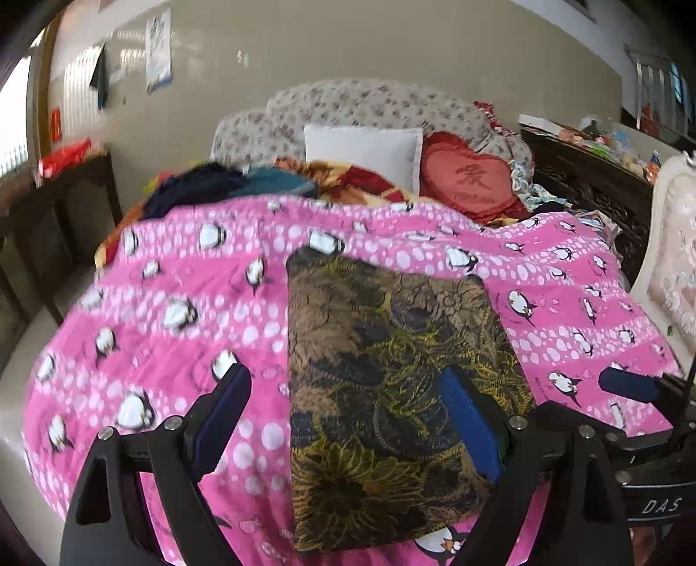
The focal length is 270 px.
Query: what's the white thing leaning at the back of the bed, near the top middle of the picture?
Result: it's a white pillow.
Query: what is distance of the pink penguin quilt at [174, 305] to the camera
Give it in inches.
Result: About 11.1 inches.
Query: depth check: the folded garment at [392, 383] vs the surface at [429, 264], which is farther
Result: The surface at [429, 264], I'd say.
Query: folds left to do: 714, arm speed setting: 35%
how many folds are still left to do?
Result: 714 folds
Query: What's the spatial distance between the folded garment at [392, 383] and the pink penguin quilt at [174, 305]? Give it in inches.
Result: Somewhere around 10.5 inches.
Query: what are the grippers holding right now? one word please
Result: nothing
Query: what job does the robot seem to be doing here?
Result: folding or handling cloth
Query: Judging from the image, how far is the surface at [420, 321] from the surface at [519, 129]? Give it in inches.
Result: Looks like 59.0 inches.
